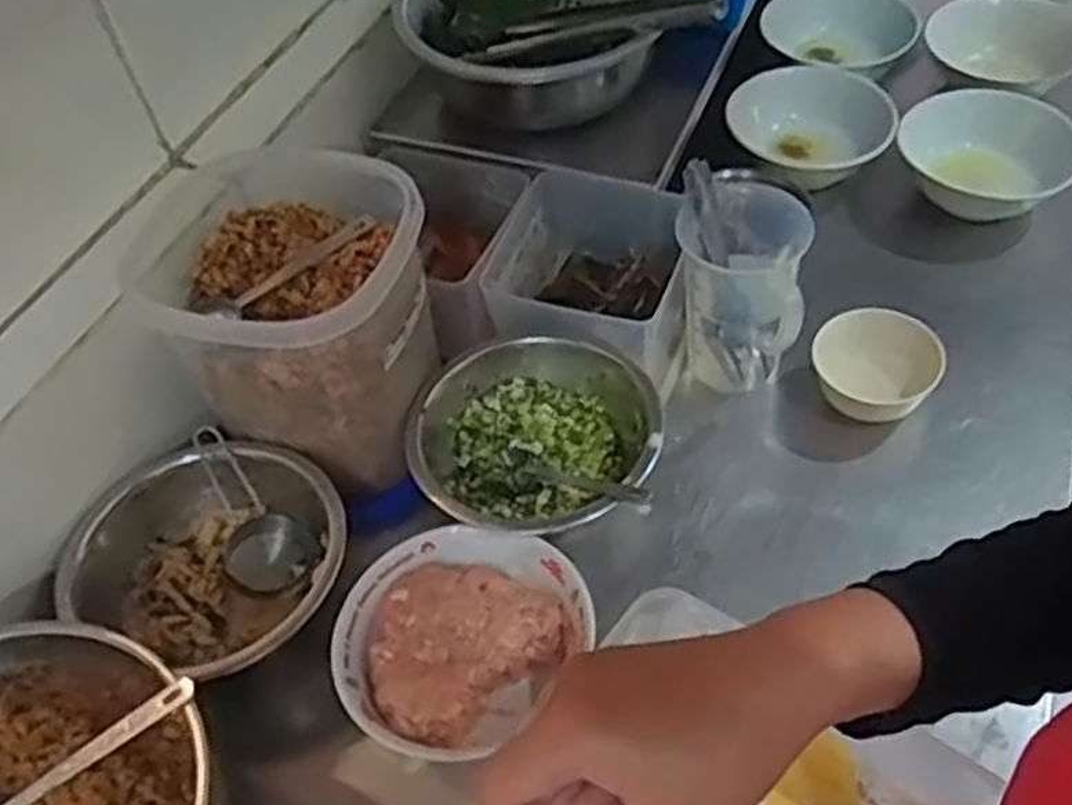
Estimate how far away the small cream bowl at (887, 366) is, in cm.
69.9
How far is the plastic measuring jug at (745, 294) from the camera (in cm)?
69.2
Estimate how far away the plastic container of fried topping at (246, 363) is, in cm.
64.0
